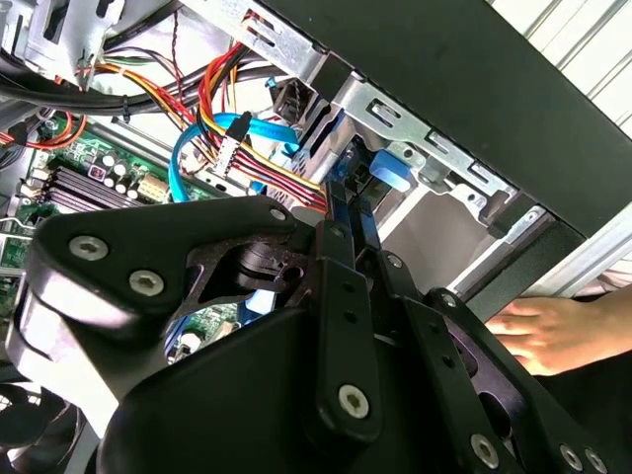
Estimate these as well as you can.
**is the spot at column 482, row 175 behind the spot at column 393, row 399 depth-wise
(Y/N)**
Y

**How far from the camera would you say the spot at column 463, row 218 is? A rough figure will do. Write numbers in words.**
twenty-one centimetres

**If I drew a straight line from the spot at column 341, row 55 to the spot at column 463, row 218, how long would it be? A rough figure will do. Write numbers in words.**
thirteen centimetres

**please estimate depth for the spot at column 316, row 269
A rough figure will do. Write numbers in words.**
ten centimetres

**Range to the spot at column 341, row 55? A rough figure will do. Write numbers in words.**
twelve centimetres

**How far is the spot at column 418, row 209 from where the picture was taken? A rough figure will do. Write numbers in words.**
twenty-seven centimetres

